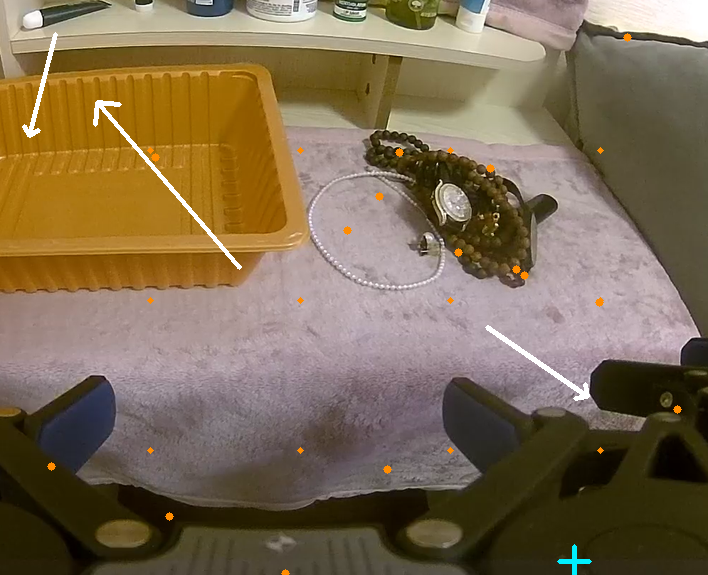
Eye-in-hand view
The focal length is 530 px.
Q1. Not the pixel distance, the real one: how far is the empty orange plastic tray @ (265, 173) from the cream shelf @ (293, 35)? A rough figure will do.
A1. about 14 cm

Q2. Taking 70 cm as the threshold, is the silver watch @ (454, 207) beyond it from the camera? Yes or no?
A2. no

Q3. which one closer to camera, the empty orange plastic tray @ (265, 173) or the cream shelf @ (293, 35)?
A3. the empty orange plastic tray

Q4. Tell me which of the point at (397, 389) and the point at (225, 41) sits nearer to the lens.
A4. the point at (397, 389)

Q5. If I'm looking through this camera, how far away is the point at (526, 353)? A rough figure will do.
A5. about 34 cm

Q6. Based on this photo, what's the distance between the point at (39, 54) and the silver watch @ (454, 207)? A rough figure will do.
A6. about 38 cm

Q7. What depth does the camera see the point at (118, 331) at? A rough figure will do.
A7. about 29 cm

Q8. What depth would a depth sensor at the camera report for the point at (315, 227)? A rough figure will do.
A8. about 38 cm

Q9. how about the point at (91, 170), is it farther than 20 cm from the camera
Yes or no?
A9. yes

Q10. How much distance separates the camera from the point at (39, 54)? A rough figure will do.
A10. about 38 cm

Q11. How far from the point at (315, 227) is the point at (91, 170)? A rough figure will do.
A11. about 19 cm

